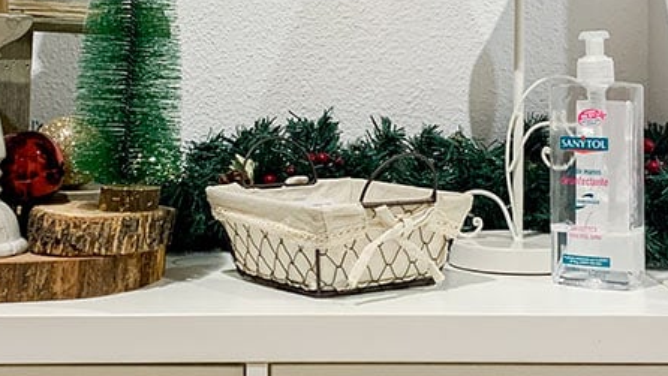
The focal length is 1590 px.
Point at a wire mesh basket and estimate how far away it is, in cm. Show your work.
Location: (340, 232)
Opposite edges: (225, 229), (454, 235)
Size in pixels = √((454 - 225)² + (235 - 229)²) = 229 px
True size ≈ 17.9 cm
Distance from the camera = focal length × true size / size in pixels = 1590 × 17.9 / 229 = 124.3 cm
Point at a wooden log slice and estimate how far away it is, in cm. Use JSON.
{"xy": [9, 276], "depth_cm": 120.5}
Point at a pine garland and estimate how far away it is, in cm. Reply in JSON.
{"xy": [483, 168], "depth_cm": 144.3}
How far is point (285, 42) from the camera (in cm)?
155.4
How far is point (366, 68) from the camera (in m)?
1.55
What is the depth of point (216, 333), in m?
1.16
